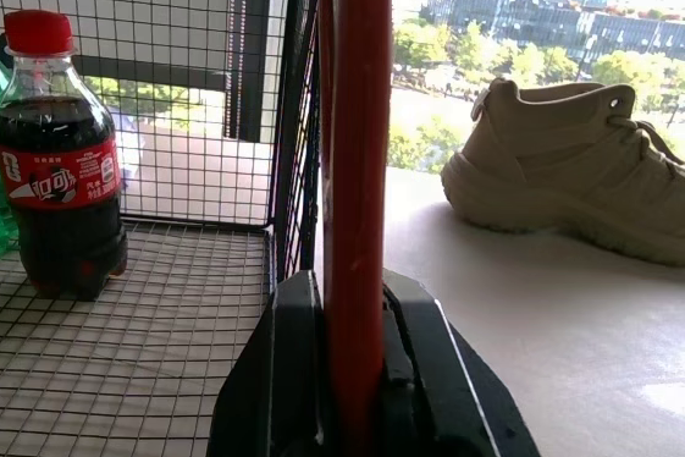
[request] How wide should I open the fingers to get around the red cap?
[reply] 2.0 cm
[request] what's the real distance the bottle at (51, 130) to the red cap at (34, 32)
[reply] 4.4 cm
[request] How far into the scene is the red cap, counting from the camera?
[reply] 21.8 cm
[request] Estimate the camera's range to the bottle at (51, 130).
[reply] 23.1 cm
